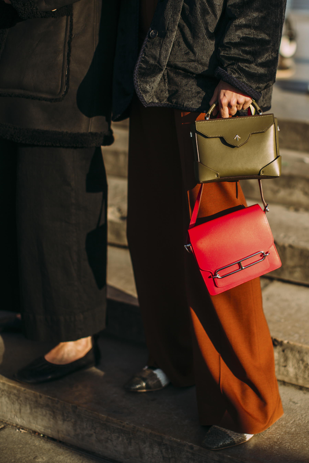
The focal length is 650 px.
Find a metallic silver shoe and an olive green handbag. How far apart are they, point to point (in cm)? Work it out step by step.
Metallic silver shoe: pixel (223, 438), depth ≈ 157.4 cm
Olive green handbag: pixel (236, 147), depth ≈ 146.0 cm
Difference in the image plane ≈ 68.6 cm
Depth difference = 157.4 - 146.0 = 11.4 cm
Total distance = sqrt(difference in the image plane^2 + depth difference^2) = sqrt(68.6^2 + 11.4^2) = 69.5 cm
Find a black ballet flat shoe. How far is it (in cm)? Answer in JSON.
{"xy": [53, 370], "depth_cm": 186.9}
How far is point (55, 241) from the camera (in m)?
1.767
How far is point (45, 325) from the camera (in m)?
1.810
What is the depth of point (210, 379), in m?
1.595
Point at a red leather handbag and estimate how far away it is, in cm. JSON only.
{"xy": [233, 247], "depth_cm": 150.6}
